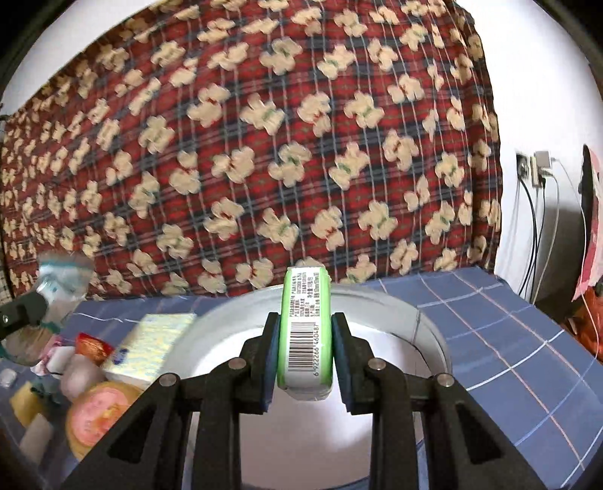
Of the green tissue pack at column 306, row 332 and the round white tin at column 430, row 328, which is a longer way from the camera?

round white tin

Using depth, how far is the blue checked bed at column 490, row 313 from the round white tin at column 430, row 328, in m? Just the number.

0.192

What distance is the blue checked bed at column 490, row 313 from the camera at, in m? Just the number.

0.283

What's the distance to pixel column 225, row 157 from the camera position, in m? Just the number.

0.348

